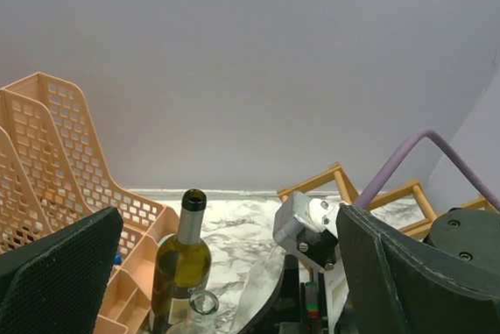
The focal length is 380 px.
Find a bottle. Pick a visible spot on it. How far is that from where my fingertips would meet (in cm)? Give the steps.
Where the fingertips would meet: pixel (228, 214), depth ≈ 14.9 cm
Bottle: pixel (182, 257), depth ≈ 47.1 cm
Forward = object depth - fingertip depth = 47.1 - 14.9 = 32.2 cm
Right of the fingertips ≈ -7.3 cm
Down from the fingertips ≈ 9.5 cm
Distance = √(forward² + right² + down²) = √(32.2² + (-7.3)² + 9.5²) = 34.4 cm
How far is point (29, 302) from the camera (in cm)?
8.4
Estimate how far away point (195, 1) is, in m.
0.652
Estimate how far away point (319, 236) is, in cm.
21.8
